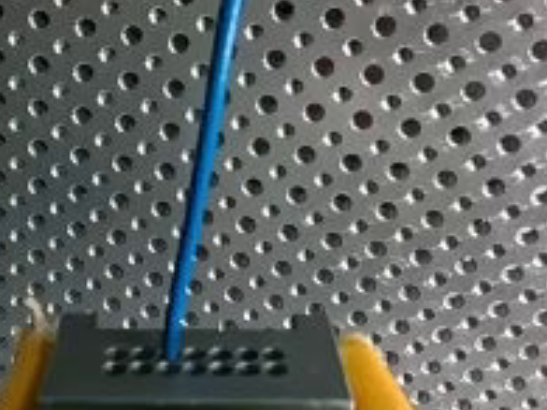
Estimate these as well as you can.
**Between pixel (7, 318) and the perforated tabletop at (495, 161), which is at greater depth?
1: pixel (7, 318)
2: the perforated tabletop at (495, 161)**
1

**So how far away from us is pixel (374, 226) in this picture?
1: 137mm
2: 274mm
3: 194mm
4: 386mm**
4

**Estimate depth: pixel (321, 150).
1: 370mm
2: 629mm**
1

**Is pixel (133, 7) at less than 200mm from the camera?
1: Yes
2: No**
2

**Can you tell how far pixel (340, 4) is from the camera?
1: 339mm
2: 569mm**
1

